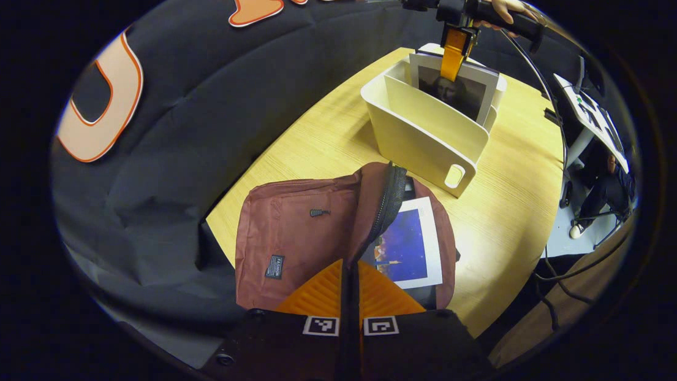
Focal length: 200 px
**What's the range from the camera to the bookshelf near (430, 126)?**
Its depth is about 0.352 meters.

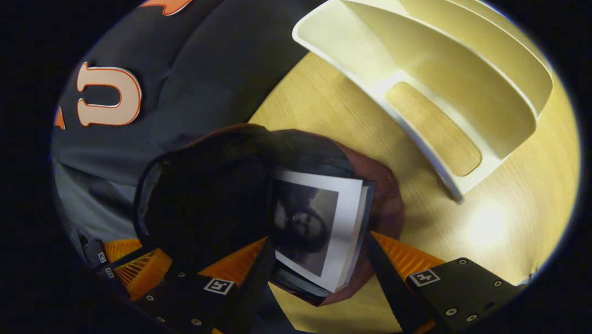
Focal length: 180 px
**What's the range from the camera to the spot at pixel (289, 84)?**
Its depth is about 0.446 meters.

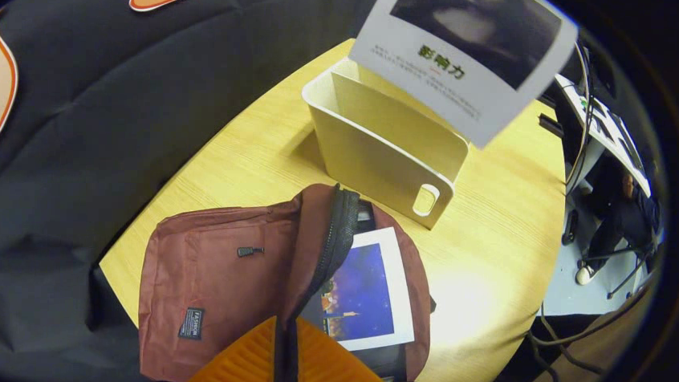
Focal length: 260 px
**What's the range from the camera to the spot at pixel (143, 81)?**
Its depth is about 0.278 meters.

